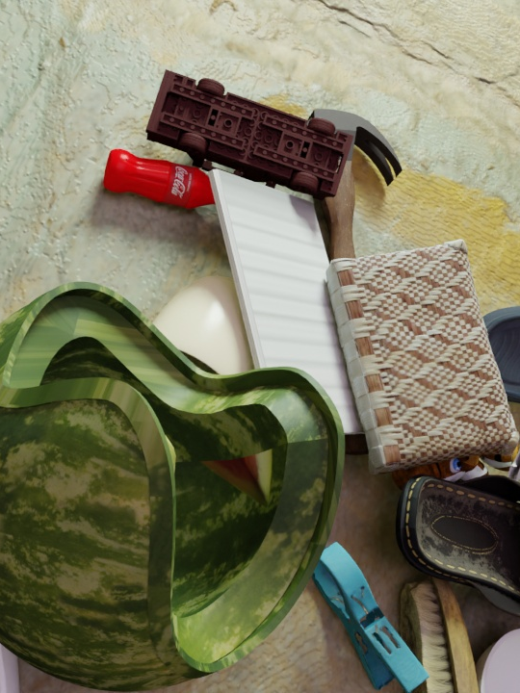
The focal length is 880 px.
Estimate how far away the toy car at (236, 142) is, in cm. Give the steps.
Opposite edges: (153, 107), (342, 169)
Real span ≈ 17.4 cm
Span in the image = √((342 − 153)² + (169 − 107)²) = 199 px
Distance from the camera = focal length × real span / span in the image = 880 × 17.4 / 199 = 76.9 cm
